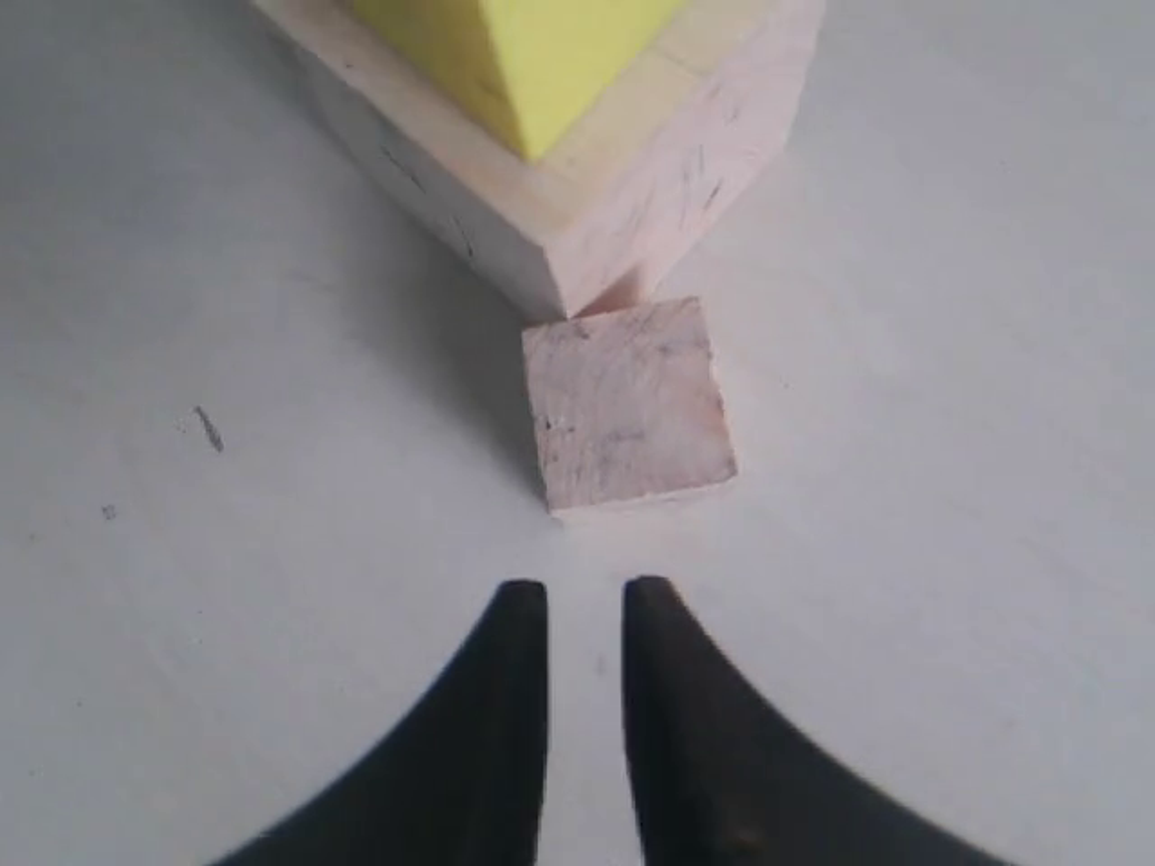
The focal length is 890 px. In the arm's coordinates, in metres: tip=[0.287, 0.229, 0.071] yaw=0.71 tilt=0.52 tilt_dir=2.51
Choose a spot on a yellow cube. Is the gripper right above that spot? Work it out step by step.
Yellow cube: at (524, 64)
Going straight down, the gripper lands at: (623, 598)
Offset right in the picture ≈ -0.009 m
Offset up in the picture ≈ 0.080 m
Picture right, in the arm's axes = (cos(yaw), sin(yaw)) = (cos(0.71), sin(0.71)) = (0.758, 0.652)
Picture up, in the arm's axes = (-sin(yaw), cos(yaw)) = (-0.652, 0.758)
Move = offset right × picture right + offset up × picture up = -0.009 × (0.758, 0.652) + 0.080 × (-0.652, 0.758) = (-0.059, 0.055) m
New position = tip + move = (0.287, 0.229) + (-0.059, 0.055) = (0.228, 0.284) m
Length of the move = √((-0.059)² + 0.055²) = 0.081 m
Lined up (within 0.02 m)? 0.081 ≥ 0.02, so no
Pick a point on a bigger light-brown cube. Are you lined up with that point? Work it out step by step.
Bigger light-brown cube: at (627, 406)
Going straight down, the gripper lands at: (623, 598)
Offset right in the picture ≈ 0.003 m
Offset up in the picture ≈ 0.041 m
Picture right, in the arm's axes = (cos(yaw), sin(yaw)) = (cos(0.71), sin(0.71)) = (0.758, 0.652)
Picture up, in the arm's axes = (-sin(yaw), cos(yaw)) = (-0.652, 0.758)
Move = offset right × picture right + offset up × picture up = 0.003 × (0.758, 0.652) + 0.041 × (-0.652, 0.758) = (-0.024, 0.033) m
New position = tip + move = (0.287, 0.229) + (-0.024, 0.033) = (0.263, 0.262) m
Length of the move = √((-0.024)² + 0.033²) = 0.041 m
Lined up (within 0.02 m)? 0.041 ≥ 0.02, so no
